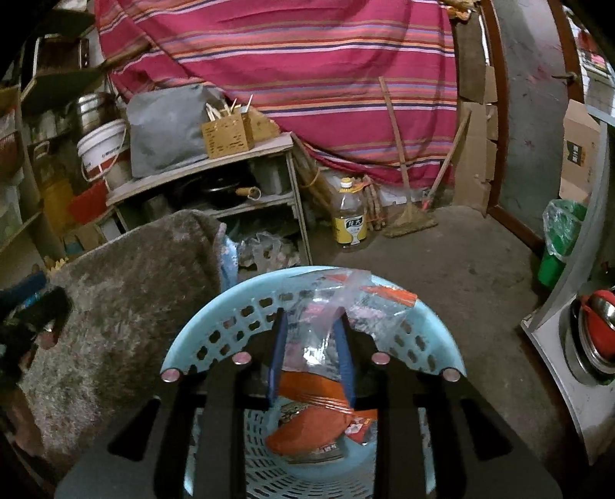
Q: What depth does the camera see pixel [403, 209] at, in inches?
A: 48.8
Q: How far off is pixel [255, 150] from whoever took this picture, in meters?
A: 0.696
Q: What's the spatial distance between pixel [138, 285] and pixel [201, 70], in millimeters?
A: 1045
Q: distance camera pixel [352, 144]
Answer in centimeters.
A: 109.3
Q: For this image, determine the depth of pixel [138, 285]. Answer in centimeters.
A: 28.3
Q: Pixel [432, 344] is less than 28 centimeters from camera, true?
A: Yes.
